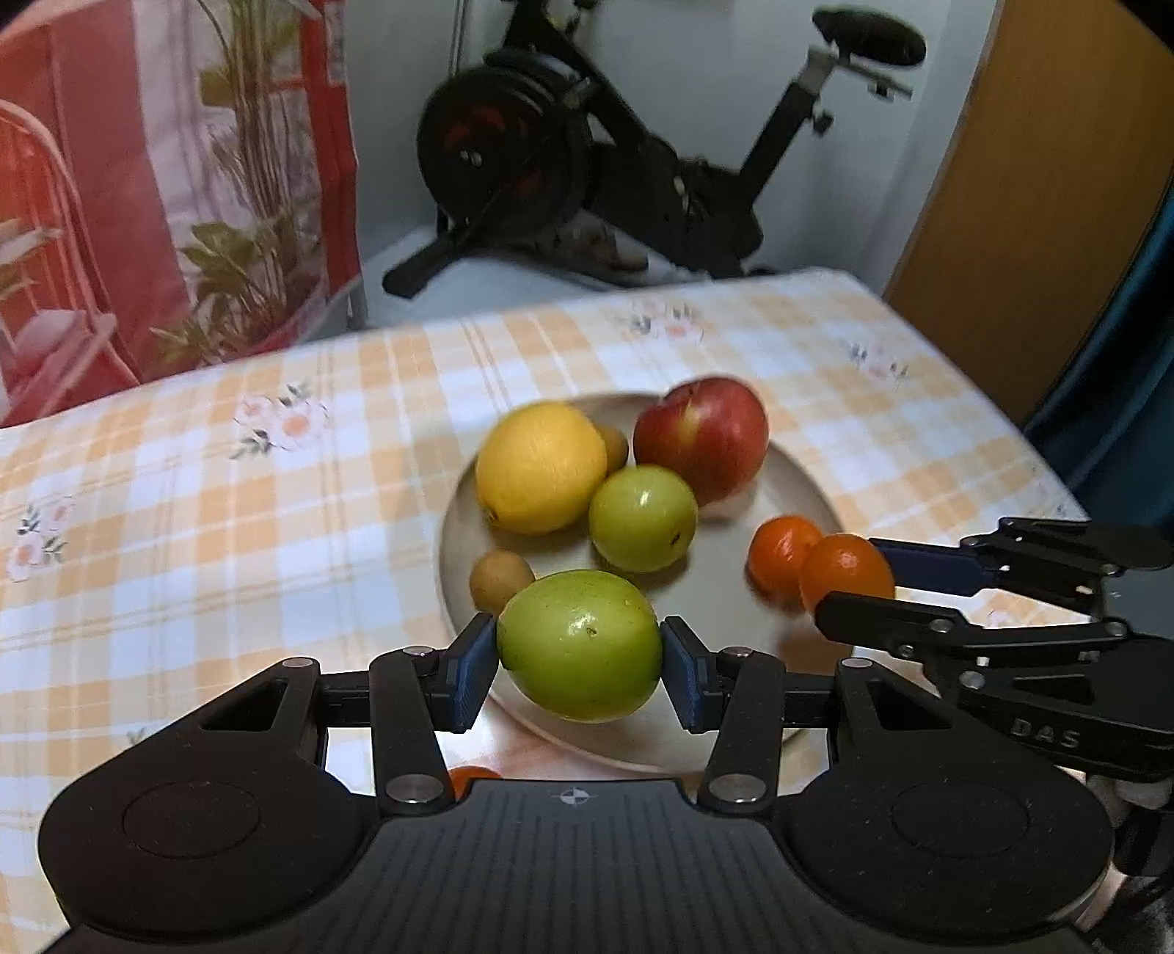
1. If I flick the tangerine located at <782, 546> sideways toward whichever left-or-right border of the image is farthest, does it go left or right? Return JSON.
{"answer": "left"}
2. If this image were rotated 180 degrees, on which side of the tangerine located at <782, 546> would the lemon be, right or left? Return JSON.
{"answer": "right"}
